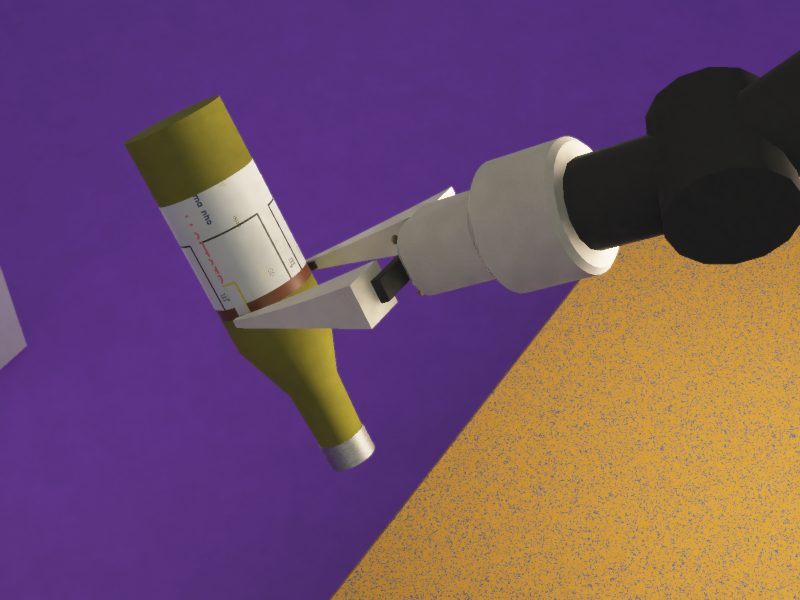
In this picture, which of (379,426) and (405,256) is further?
(379,426)

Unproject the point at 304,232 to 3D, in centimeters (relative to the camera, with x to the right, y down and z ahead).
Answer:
(-16.0, -11.3, 214.8)

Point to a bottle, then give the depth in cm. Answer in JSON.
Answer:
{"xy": [247, 262], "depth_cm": 71.9}

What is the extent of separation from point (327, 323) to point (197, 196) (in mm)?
108

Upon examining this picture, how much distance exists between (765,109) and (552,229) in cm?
11.0

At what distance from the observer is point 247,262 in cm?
71.9

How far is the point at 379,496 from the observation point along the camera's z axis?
1811 mm

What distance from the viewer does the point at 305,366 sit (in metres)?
0.746

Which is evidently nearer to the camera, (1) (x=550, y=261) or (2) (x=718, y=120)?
(2) (x=718, y=120)

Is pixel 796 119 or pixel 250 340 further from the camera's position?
pixel 250 340

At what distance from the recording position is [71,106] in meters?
2.352

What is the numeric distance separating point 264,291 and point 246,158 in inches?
2.98

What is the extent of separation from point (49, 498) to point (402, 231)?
1.281 metres

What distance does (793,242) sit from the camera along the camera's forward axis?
1.287 metres

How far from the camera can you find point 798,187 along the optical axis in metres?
0.553

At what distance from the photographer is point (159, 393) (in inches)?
75.82

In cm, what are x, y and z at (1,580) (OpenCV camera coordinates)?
(-53.4, 37.6, 172.0)

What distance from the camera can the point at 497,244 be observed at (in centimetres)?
62.1
